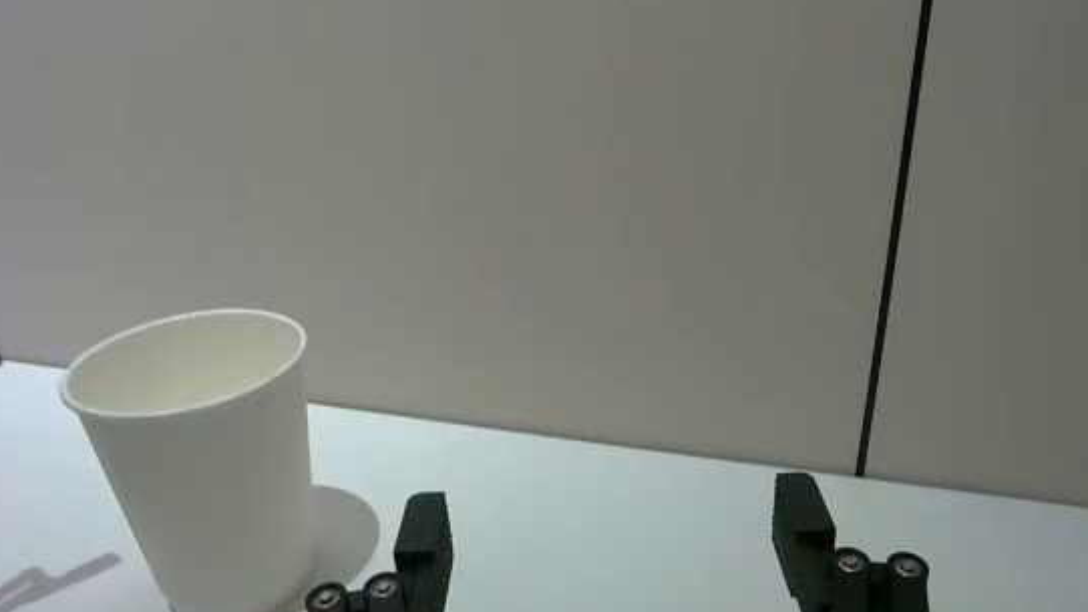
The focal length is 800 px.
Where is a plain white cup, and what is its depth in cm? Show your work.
Pixel: (216, 375)
Endpoints: (161, 321), (298, 590)
Size in pixels = √((298 − 161)² + (590 − 321)²) = 302 px
Real size ≈ 13.0 cm
Depth = focal length × real size / size in pixels = 800 × 13.0 / 302 = 34.4 cm
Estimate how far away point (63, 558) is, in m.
0.375
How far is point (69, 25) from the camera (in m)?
0.427
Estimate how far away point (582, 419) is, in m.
0.449
